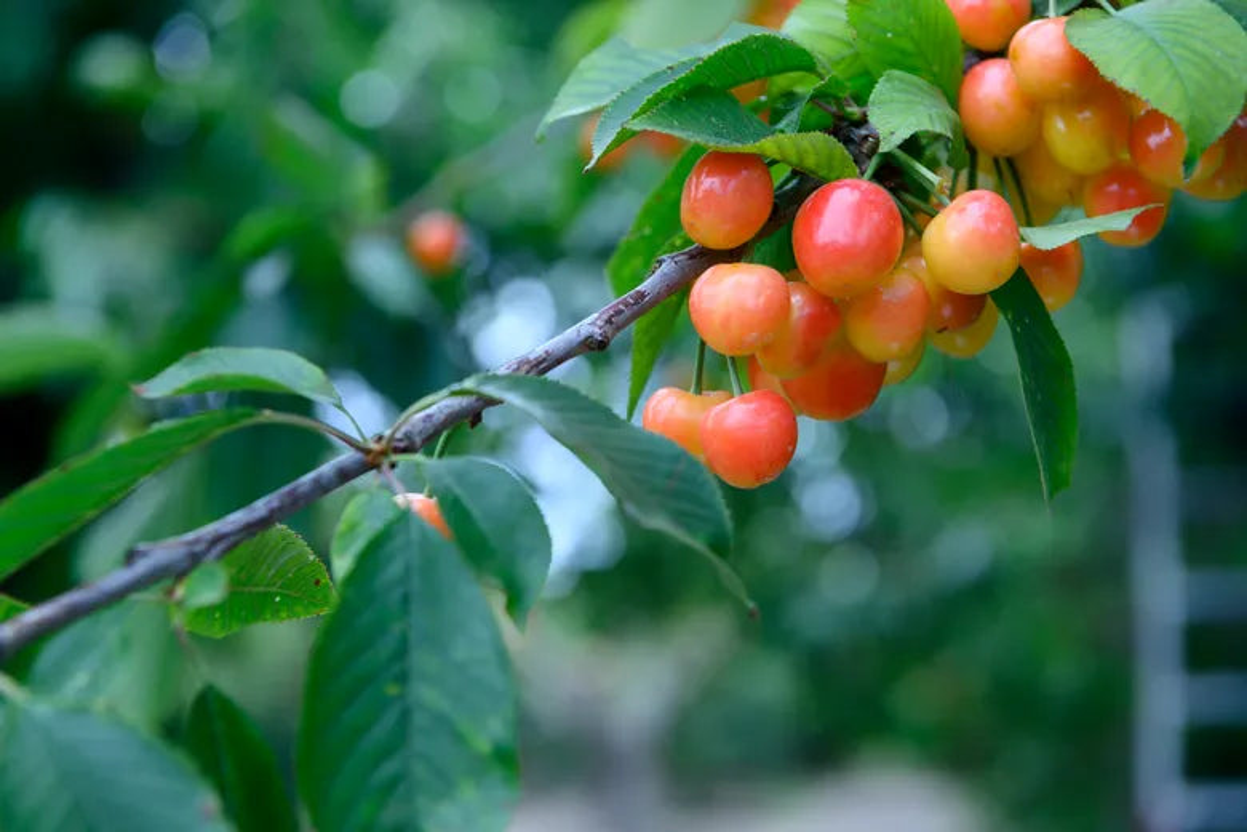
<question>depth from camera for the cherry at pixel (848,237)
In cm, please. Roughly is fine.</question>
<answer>36 cm</answer>
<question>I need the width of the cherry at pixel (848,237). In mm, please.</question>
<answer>22 mm</answer>
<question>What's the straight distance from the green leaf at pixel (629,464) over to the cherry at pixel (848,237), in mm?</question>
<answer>68 mm</answer>
